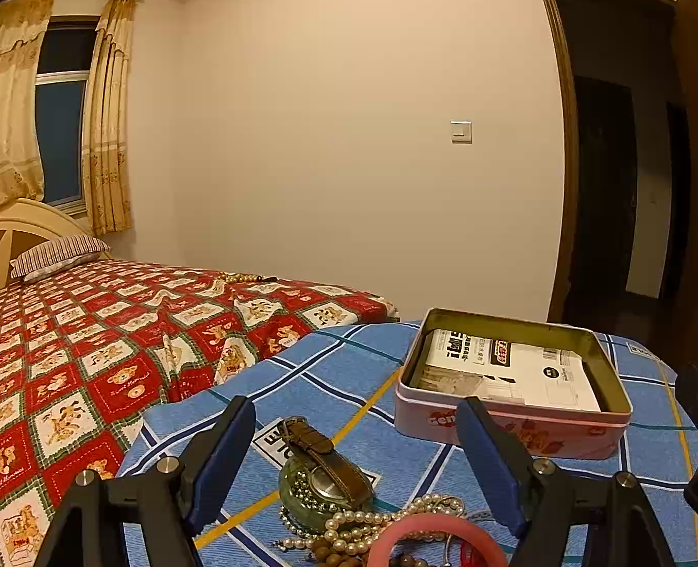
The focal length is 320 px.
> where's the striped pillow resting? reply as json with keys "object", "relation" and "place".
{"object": "striped pillow", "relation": "on", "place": "bed"}
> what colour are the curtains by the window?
yellowish gold
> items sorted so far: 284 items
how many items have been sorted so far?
284 items
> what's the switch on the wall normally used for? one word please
lighting
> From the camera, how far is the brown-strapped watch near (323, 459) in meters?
0.169
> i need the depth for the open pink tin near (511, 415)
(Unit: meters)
0.190
